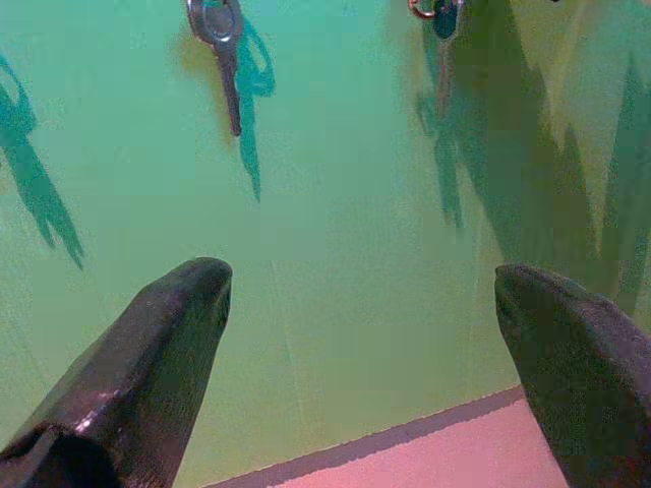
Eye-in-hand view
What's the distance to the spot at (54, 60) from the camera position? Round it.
16 centimeters.
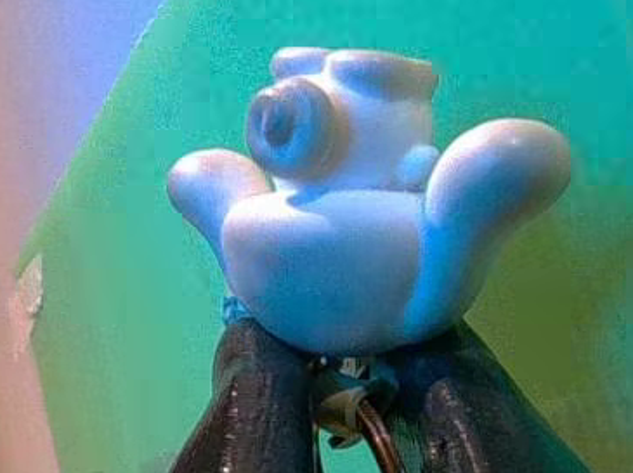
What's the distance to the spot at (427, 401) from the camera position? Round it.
8 centimeters.
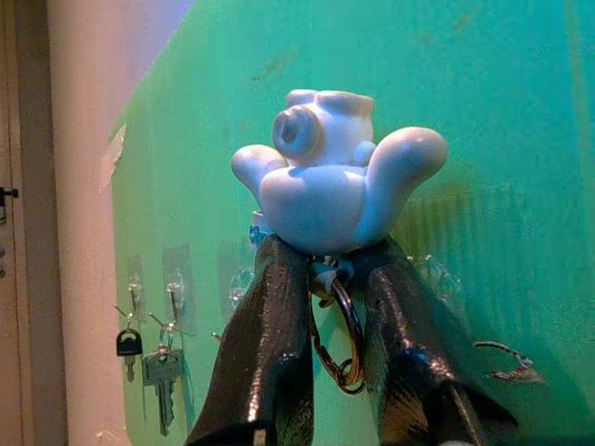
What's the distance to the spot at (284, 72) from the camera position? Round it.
14 centimeters.
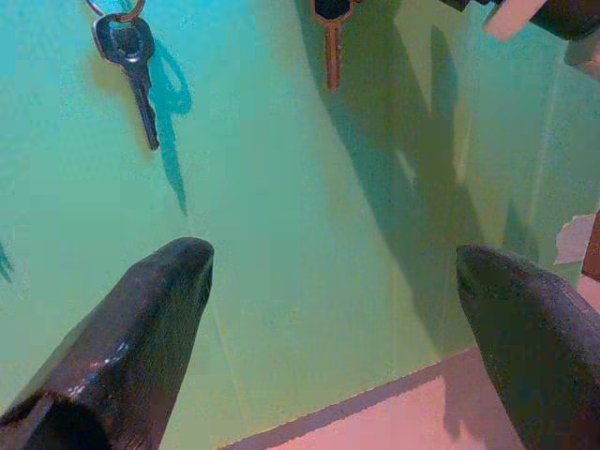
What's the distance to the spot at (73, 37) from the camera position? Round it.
15 centimeters.
